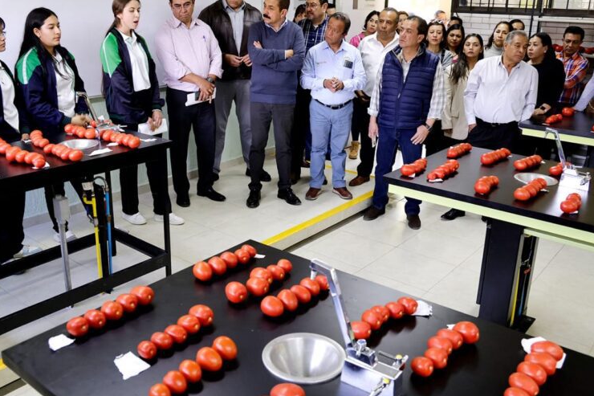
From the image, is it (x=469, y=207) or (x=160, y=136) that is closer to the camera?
(x=469, y=207)

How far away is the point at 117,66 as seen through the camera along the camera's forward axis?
12.1 ft

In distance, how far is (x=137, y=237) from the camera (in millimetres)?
3845

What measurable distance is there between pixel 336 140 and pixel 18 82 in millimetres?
2390

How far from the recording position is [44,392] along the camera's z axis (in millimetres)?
1370

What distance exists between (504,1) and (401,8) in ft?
6.52

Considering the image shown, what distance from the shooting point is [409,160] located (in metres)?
4.28

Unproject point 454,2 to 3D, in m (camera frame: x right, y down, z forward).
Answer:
(1.86, -2.31, 6.73)

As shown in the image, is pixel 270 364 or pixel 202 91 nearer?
pixel 270 364

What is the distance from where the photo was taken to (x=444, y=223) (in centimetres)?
461

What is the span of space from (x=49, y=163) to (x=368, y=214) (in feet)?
8.83

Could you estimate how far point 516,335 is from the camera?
1.63 meters

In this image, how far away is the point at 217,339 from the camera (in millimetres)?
1496

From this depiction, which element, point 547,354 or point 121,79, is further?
point 121,79

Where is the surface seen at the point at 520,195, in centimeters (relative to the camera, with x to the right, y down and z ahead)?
(98, -1, 253)

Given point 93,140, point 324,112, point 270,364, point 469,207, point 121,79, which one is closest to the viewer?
point 270,364

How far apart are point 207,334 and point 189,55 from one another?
10.3 ft

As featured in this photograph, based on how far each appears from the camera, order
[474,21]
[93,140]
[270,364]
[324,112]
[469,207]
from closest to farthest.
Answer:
[270,364] → [469,207] → [93,140] → [324,112] → [474,21]

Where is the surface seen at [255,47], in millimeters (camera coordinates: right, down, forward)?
(-310, -1122, 4182)

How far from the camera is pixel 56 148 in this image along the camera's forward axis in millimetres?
2734

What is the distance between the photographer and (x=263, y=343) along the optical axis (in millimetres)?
1548

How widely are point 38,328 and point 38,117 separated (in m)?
1.24

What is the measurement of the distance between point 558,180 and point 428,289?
105 cm
